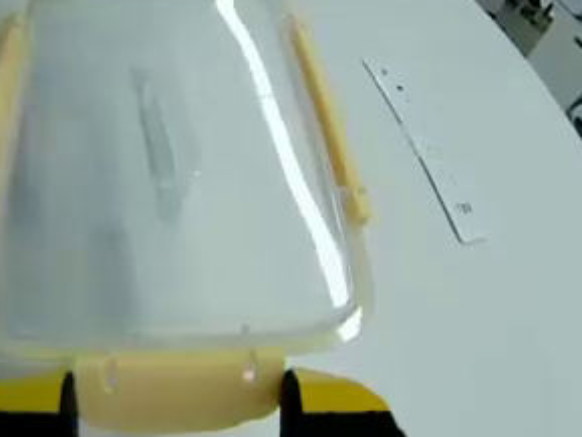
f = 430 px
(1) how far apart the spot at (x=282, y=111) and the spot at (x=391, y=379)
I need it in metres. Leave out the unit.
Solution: 0.274
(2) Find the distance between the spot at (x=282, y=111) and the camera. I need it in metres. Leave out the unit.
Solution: 0.194
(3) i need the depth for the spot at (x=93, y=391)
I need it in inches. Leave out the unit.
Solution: 4.2
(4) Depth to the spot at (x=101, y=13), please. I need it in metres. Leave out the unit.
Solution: 0.187
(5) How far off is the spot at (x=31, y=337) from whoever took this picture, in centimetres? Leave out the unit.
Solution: 11.6
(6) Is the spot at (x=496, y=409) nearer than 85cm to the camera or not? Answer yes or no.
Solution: yes
